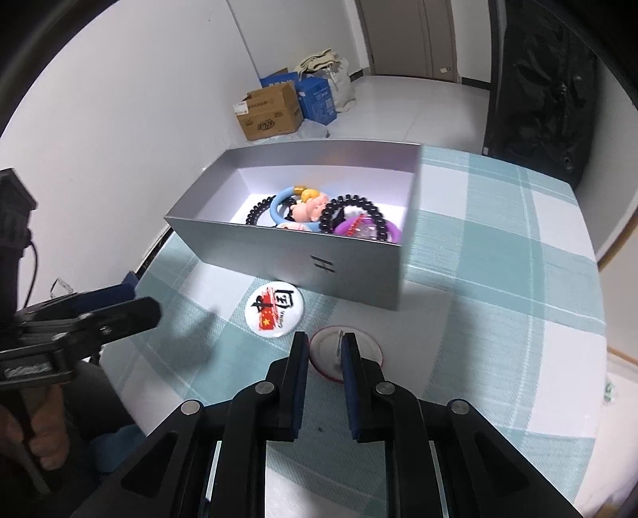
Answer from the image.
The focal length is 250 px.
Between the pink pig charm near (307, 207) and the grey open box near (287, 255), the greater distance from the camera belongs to the pink pig charm.
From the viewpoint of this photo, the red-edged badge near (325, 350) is 4.9 inches away.
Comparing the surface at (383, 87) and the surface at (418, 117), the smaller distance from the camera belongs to the surface at (418, 117).
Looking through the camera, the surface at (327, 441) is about 4.5 inches away.
